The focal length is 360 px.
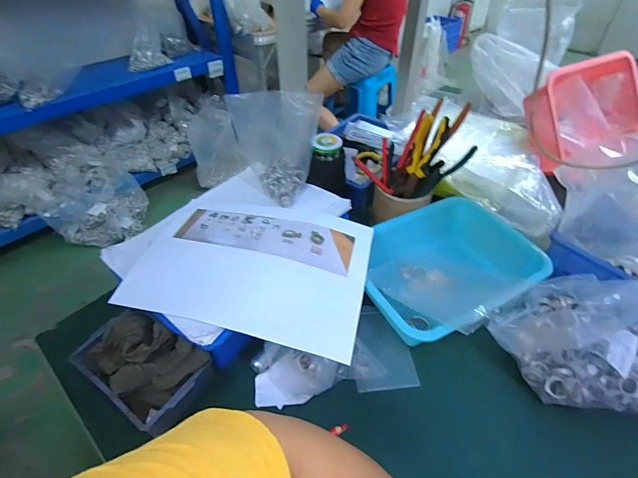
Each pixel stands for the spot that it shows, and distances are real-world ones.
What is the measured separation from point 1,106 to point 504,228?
1.735 metres

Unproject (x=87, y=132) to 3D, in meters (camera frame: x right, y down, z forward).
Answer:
(-1.071, -0.492, 1.623)

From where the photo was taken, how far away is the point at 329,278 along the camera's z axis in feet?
1.534

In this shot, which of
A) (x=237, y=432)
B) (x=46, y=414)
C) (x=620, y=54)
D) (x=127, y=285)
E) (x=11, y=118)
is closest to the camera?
(x=237, y=432)

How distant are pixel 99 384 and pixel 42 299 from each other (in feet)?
5.020

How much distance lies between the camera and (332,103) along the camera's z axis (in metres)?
2.001

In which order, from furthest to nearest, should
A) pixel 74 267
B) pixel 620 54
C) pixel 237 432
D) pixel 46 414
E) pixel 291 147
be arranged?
pixel 74 267 > pixel 46 414 > pixel 620 54 > pixel 291 147 > pixel 237 432

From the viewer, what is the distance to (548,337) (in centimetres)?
45.6

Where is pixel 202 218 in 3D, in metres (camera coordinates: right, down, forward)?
(-0.173, -0.031, 0.529)

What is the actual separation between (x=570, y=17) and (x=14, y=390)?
188.0cm

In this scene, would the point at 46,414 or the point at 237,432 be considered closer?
the point at 237,432

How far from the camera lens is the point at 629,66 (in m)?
0.730

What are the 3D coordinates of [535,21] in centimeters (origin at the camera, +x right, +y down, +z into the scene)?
(47.3, -47.5, 75.5)

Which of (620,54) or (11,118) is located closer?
(620,54)

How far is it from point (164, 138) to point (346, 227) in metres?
1.616

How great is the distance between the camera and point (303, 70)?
0.503 metres

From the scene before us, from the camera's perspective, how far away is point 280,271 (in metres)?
0.464

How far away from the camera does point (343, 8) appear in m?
1.623

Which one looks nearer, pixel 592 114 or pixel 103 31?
pixel 592 114

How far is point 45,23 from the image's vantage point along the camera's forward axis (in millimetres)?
1227

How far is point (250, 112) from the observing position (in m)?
0.498

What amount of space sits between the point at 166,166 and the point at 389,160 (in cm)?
153.8

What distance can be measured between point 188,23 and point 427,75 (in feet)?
4.835
